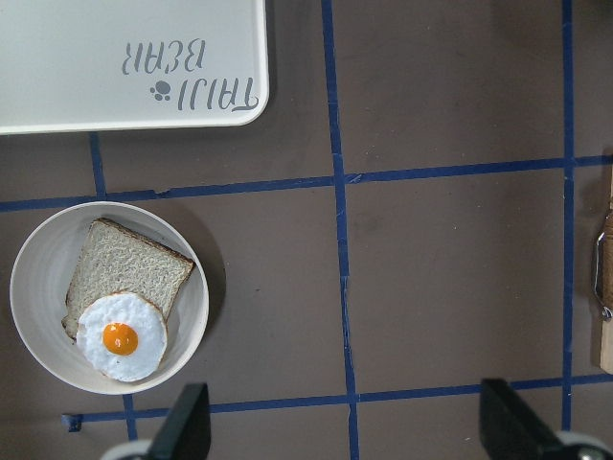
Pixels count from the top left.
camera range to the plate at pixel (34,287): 45.4 cm
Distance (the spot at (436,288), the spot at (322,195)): 15.6 cm
